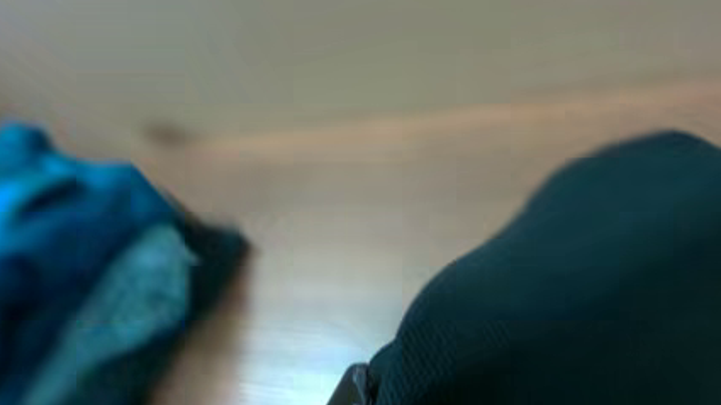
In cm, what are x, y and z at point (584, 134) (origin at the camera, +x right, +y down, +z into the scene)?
(15.6, -4.7, 37.2)

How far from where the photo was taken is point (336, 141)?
51.6 cm

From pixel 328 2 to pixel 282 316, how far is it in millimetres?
233

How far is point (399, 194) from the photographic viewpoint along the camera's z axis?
1.409 feet

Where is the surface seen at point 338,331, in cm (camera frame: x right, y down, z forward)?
(-1.4, 8.7, 37.9)

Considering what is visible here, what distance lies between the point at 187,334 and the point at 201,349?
0.74 inches

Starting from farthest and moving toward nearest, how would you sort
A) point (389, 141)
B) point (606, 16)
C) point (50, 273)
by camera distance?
point (389, 141) > point (50, 273) > point (606, 16)

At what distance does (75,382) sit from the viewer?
16.48 inches

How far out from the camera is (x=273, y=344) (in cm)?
40.1

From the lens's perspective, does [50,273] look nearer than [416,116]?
Yes

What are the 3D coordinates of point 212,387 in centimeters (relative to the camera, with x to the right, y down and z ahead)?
(-10.5, 13.3, 40.5)

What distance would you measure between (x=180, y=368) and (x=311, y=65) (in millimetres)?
265

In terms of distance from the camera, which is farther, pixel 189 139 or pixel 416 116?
pixel 189 139

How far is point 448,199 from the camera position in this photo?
15.77 inches

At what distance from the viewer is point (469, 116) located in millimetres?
445

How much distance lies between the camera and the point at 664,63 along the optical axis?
1.132ft

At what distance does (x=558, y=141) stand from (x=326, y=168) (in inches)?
8.16

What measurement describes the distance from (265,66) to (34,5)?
0.237 meters

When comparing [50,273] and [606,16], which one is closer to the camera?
[606,16]

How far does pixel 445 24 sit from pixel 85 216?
0.946ft

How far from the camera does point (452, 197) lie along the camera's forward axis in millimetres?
401

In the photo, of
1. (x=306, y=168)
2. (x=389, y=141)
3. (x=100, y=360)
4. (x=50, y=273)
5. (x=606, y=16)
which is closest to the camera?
(x=606, y=16)

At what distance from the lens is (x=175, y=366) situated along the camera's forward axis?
1.435ft
